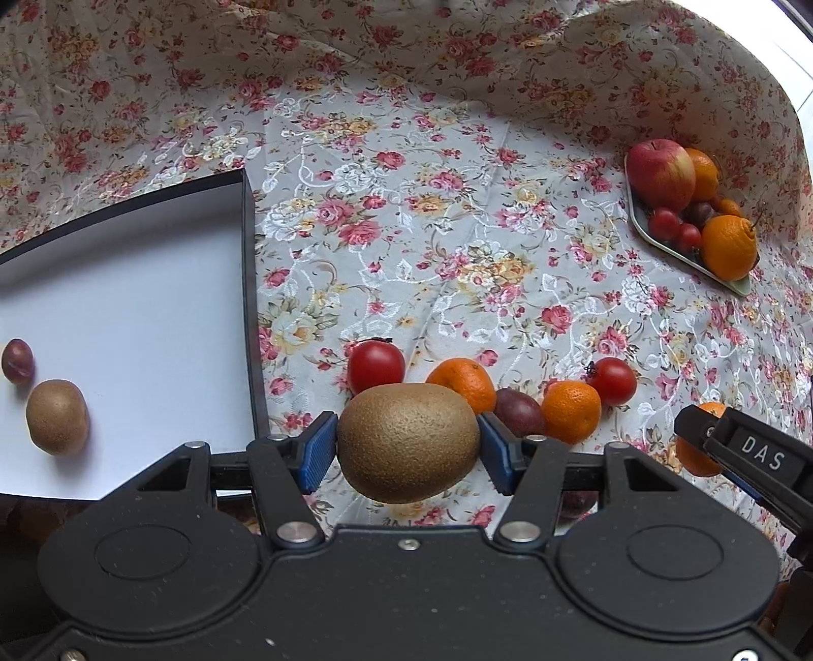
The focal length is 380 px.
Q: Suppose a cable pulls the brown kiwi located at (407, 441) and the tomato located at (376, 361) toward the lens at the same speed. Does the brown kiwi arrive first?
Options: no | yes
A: yes
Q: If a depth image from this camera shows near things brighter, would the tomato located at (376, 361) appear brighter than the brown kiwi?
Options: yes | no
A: no
